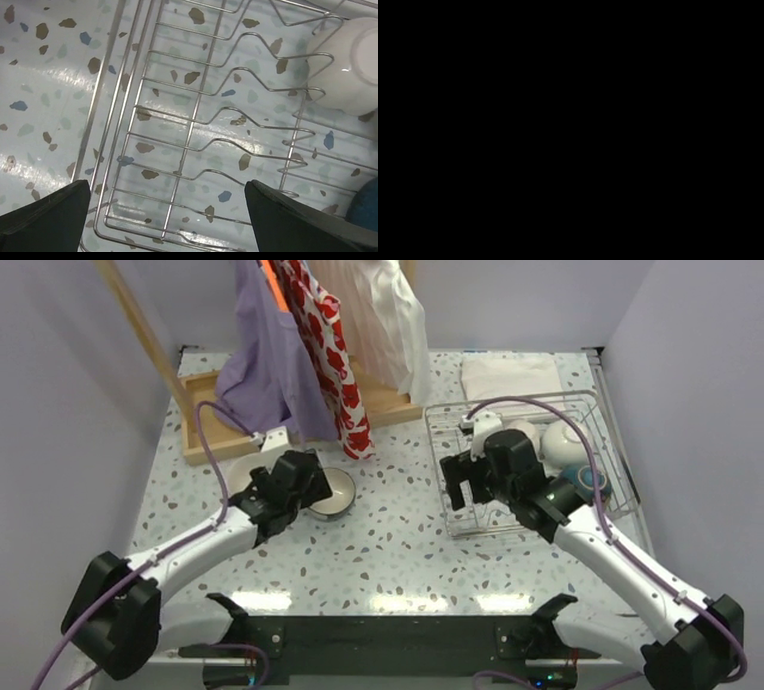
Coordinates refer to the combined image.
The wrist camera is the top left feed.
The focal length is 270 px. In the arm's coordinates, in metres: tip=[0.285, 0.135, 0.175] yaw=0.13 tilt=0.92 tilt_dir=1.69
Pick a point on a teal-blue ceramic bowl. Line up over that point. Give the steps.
Teal-blue ceramic bowl: pixel (368, 205)
Where the gripper would land: (166, 176)
Gap right in the image ≈ 0.199 m
Gap up in the image ≈ -0.028 m
Image right, in the arm's axes = (cos(yaw), sin(yaw)) = (cos(0.13), sin(0.13)) = (0.992, 0.130)
Image up, in the arm's axes = (-sin(yaw), cos(yaw)) = (-0.130, 0.992)
Move = gap right · image right + gap up · image up = 0.199 · (0.992, 0.130) + (-0.028) · (-0.130, 0.992) = (0.201, -0.002) m
Target = tip + move = (0.285, 0.135) + (0.201, -0.002) = (0.486, 0.133) m
Distance to move = √(0.201² + (-0.002)²) = 0.201 m
Lined up to begin with (within 0.02 m)? 0.201 ≥ 0.02, so no
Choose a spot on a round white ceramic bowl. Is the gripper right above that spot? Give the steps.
Round white ceramic bowl: pixel (354, 66)
Where the gripper would land: (166, 176)
Gap right in the image ≈ 0.170 m
Gap up in the image ≈ 0.101 m
Image right, in the arm's axes = (cos(yaw), sin(yaw)) = (cos(0.13), sin(0.13)) = (0.992, 0.130)
Image up, in the arm's axes = (-sin(yaw), cos(yaw)) = (-0.130, 0.992)
Move = gap right · image right + gap up · image up = 0.170 · (0.992, 0.130) + 0.101 · (-0.130, 0.992) = (0.156, 0.122) m
Target = tip + move = (0.285, 0.135) + (0.156, 0.122) = (0.441, 0.257) m
Distance to move = √(0.156² + 0.122²) = 0.198 m
Lined up (within 0.02 m)? 0.198 ≥ 0.02, so no
